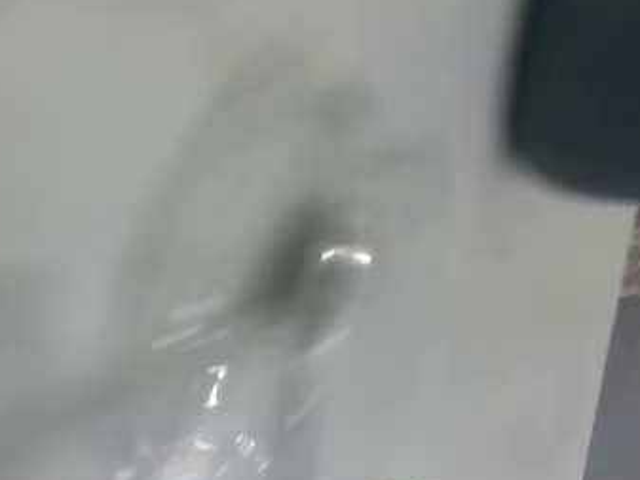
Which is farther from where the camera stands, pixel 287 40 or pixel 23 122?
pixel 287 40

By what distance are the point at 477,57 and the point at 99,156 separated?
19.5 centimetres

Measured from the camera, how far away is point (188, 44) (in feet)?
0.554

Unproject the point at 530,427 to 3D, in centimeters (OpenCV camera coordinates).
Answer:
(10.1, 9.1, 56.7)

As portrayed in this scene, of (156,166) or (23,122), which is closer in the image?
(23,122)

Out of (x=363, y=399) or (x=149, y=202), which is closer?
(x=149, y=202)

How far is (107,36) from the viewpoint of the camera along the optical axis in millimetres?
148

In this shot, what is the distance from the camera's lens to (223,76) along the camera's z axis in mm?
181

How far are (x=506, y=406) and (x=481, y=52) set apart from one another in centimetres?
20.0

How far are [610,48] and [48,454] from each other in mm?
244

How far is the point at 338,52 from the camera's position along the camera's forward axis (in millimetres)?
226

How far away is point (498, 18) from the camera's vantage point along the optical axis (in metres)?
0.340

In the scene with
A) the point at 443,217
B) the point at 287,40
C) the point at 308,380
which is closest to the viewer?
the point at 287,40

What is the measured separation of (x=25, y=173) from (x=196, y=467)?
8.2cm

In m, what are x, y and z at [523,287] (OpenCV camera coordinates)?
(0.081, 0.019, 0.472)

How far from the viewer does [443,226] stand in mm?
333

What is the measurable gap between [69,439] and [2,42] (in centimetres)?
5.9

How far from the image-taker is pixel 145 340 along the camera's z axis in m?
0.174

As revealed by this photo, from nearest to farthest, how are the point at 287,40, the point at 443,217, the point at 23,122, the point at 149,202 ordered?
1. the point at 23,122
2. the point at 149,202
3. the point at 287,40
4. the point at 443,217

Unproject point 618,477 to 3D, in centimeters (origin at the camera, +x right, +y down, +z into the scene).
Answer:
(44.1, 35.4, 176.1)

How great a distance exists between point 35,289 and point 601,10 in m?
0.248

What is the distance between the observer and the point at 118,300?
0.540 feet

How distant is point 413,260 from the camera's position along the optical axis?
0.309m
